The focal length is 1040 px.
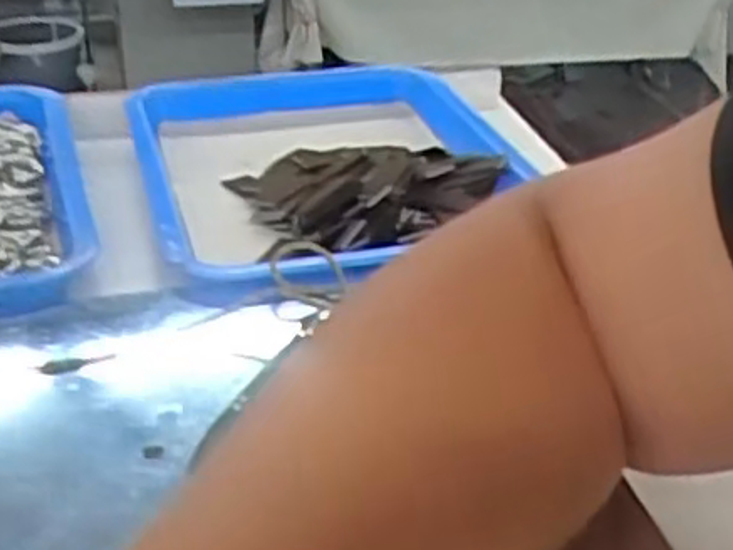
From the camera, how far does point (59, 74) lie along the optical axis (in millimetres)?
2623

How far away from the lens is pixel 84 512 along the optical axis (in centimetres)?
37.8

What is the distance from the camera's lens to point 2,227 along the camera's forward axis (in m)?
0.577

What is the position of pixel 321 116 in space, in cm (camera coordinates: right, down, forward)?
(-3.2, -11.3, 74.3)

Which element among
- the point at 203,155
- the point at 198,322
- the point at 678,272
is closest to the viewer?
the point at 678,272

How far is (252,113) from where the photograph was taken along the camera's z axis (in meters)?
0.749

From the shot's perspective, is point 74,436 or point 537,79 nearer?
point 74,436

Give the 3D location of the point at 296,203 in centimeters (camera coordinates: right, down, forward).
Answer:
(-4.1, -4.1, 60.6)

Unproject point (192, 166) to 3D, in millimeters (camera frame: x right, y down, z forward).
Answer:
(-114, -71, 684)

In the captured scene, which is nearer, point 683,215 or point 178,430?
point 683,215

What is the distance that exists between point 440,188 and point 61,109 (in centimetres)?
26.8

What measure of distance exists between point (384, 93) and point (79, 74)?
2.011 metres

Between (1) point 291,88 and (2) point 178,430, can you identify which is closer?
(2) point 178,430

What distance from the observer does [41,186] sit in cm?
62.0

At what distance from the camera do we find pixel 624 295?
1.177ft

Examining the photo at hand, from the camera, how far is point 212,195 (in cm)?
64.9

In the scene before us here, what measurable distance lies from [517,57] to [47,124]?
5.124 feet

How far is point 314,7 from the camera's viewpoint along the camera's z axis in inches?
89.54

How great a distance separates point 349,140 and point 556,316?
0.375 m

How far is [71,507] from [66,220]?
0.237 meters

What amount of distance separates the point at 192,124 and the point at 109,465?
1.192ft

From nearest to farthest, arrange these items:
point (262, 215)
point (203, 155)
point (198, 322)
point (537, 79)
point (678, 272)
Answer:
point (678, 272), point (198, 322), point (262, 215), point (203, 155), point (537, 79)

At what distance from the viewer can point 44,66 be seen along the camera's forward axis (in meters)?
2.577
